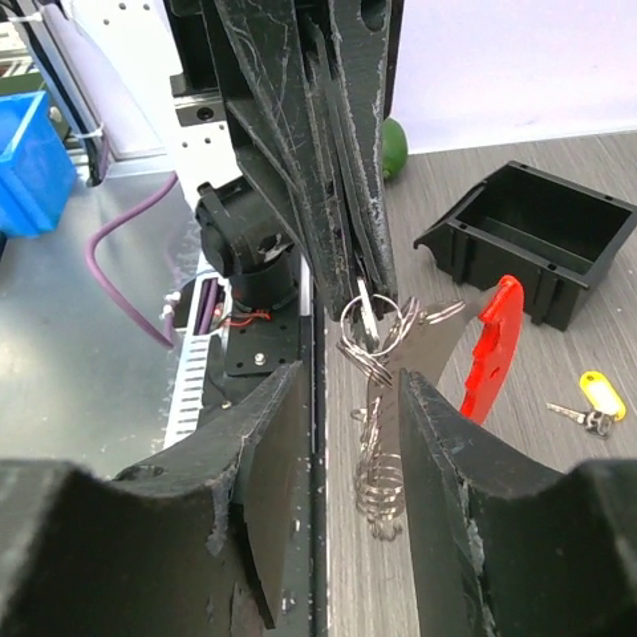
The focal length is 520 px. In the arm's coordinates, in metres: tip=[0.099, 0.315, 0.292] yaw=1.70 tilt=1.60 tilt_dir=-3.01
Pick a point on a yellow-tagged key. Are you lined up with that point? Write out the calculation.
Yellow-tagged key: pixel (599, 390)
Going straight down, the gripper lands at: (385, 608)
Error right in the picture ≈ 0.186 m
Error up in the picture ≈ 0.160 m
Picture right, in the arm's axes = (cos(yaw), sin(yaw)) = (cos(1.70), sin(1.70)) = (-0.129, 0.992)
Picture up, in the arm's axes = (-sin(yaw), cos(yaw)) = (-0.992, -0.129)
Move = error right · picture right + error up · picture up = 0.186 · (-0.129, 0.992) + 0.160 · (-0.992, -0.129) = (-0.183, 0.164) m
Target = tip + move = (0.099, 0.315) + (-0.183, 0.164) = (-0.084, 0.479) m
Distance to move = √((-0.183)² + 0.164²) = 0.246 m
Lined up (within 0.02 m)? 0.246 ≥ 0.02, so no
